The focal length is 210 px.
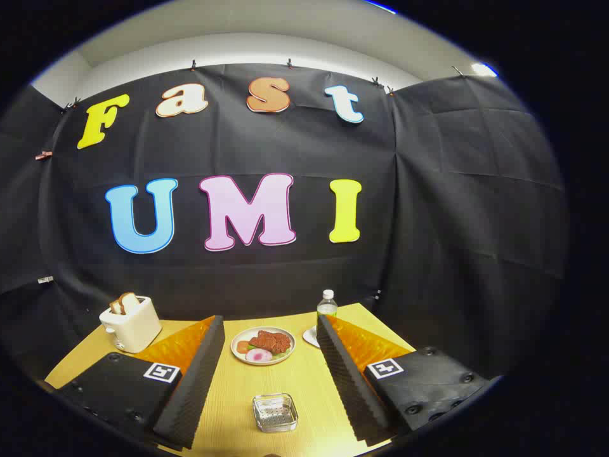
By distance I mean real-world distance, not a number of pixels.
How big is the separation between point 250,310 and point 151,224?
573 mm

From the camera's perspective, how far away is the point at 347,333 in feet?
0.364

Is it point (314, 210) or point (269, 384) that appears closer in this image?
point (269, 384)

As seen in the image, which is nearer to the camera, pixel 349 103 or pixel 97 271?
pixel 97 271

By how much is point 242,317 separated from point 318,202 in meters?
0.642

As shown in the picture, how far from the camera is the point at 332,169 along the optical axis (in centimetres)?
84.0

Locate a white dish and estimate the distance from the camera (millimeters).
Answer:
[309,336], 601 millimeters

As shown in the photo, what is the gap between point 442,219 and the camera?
77.0cm

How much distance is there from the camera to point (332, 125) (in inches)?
32.38

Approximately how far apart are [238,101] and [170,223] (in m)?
0.634

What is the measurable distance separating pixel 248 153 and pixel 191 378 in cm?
79.5

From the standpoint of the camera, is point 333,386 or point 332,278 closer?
point 333,386

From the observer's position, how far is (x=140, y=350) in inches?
15.22

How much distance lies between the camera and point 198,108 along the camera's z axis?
24.75 inches

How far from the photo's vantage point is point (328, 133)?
820mm

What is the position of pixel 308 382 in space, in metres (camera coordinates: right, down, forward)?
(0.033, 0.443, 0.388)

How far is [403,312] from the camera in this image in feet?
2.958

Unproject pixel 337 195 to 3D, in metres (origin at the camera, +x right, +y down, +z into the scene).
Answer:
(0.140, -0.160, 0.860)
